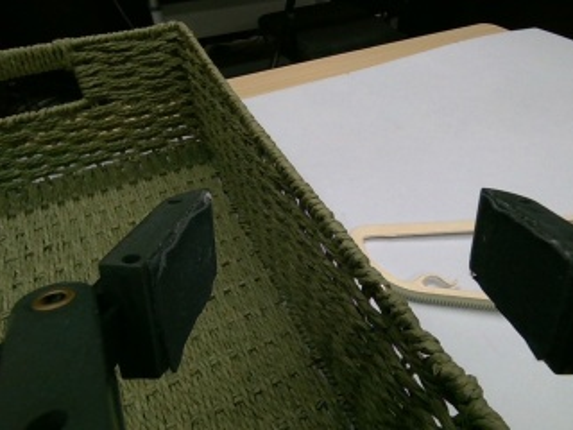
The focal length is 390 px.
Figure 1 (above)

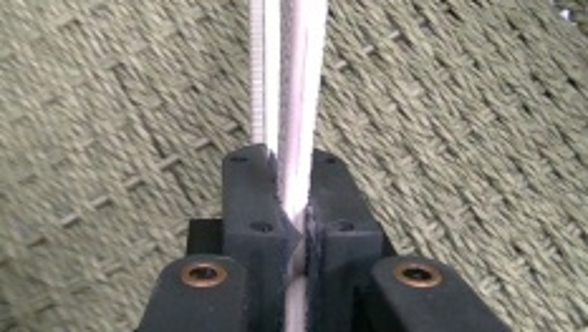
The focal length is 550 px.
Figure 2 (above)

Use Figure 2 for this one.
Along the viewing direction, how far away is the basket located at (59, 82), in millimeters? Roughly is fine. Roughly 202 mm.
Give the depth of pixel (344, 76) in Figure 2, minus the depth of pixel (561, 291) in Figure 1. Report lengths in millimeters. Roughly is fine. 143 mm.
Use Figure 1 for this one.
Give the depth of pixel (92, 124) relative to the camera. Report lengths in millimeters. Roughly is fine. Roughly 351 mm.
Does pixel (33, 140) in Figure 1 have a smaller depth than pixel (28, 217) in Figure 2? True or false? False.
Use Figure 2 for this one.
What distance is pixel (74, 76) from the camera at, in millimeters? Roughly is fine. Roughly 204 mm.
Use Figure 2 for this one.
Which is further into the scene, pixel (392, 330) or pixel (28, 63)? Pixel (28, 63).
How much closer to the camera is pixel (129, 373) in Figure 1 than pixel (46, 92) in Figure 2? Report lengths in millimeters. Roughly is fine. 122 mm.
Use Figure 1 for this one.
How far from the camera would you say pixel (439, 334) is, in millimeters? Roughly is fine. Roughly 246 mm.
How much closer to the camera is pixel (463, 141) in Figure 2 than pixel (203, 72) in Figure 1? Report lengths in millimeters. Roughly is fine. 77 mm.
